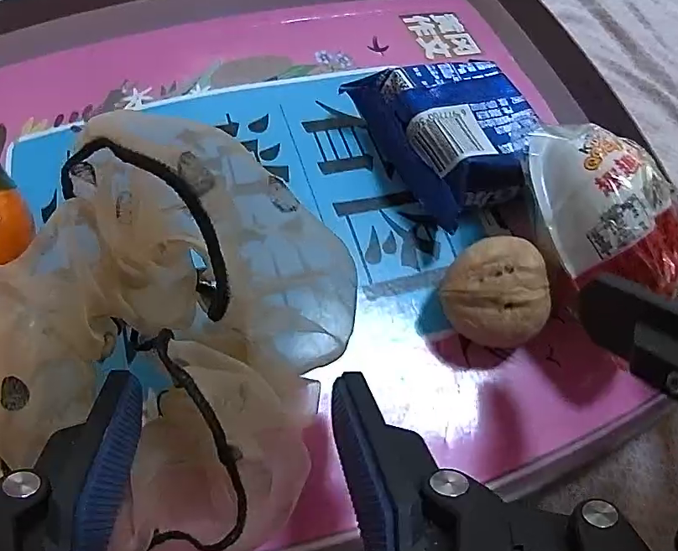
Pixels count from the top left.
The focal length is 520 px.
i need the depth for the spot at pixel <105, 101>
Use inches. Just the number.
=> 7.1
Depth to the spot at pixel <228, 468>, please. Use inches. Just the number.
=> 3.9
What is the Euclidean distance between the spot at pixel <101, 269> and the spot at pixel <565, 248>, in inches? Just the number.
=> 4.8
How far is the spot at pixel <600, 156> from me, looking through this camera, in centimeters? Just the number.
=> 13.5
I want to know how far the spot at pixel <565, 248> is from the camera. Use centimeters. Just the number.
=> 14.0
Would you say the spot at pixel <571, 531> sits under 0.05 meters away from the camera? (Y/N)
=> N
